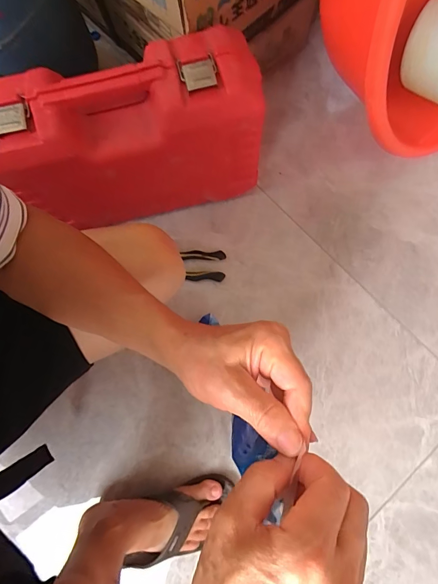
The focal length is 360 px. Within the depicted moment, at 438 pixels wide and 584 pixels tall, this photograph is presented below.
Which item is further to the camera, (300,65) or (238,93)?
(300,65)

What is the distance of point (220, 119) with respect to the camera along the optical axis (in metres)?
0.465

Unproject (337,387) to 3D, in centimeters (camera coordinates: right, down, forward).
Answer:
(22.1, 17.5, 65.8)

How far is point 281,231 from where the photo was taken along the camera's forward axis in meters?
0.717

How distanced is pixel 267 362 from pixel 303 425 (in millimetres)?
48

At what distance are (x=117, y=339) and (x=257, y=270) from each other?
17.07 inches

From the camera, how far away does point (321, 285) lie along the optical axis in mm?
697

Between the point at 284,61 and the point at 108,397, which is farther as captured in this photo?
the point at 284,61

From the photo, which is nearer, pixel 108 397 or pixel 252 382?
pixel 252 382

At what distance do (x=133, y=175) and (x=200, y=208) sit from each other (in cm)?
20.3

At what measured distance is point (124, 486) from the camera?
25.75 inches

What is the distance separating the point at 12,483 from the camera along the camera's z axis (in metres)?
0.503

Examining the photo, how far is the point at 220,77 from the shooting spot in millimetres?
466

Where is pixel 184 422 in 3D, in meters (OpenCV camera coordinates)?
(-0.062, 0.242, 0.675)

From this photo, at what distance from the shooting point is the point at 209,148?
52.4cm

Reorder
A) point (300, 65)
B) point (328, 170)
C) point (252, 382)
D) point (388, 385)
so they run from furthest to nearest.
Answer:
point (300, 65) → point (328, 170) → point (388, 385) → point (252, 382)

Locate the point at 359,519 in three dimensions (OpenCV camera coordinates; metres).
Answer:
(0.079, 0.127, 0.201)

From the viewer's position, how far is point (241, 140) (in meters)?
0.528

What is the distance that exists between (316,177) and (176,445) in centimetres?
60.2

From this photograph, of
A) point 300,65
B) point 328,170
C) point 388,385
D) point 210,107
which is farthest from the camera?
point 300,65

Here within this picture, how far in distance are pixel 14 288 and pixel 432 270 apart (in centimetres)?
70.2

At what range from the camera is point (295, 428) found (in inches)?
9.38

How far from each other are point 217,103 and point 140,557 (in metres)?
0.701
